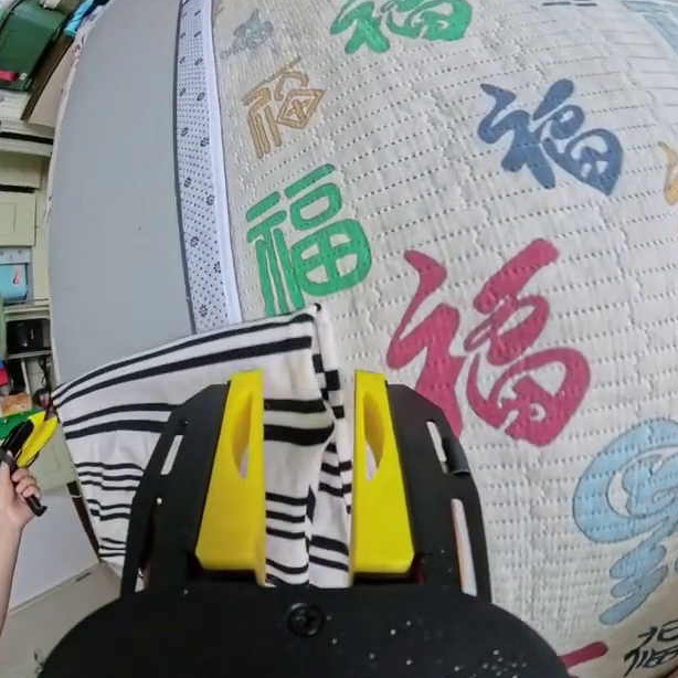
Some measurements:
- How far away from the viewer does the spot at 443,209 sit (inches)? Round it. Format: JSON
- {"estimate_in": 6}
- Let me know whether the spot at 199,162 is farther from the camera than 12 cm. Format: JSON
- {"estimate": true}
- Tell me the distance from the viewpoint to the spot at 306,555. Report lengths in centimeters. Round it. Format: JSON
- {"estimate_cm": 21}
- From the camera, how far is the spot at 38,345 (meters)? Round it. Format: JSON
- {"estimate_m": 1.37}
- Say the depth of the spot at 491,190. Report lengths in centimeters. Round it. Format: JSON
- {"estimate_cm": 15}
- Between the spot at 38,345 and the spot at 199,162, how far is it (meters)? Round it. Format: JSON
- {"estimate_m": 2.09}
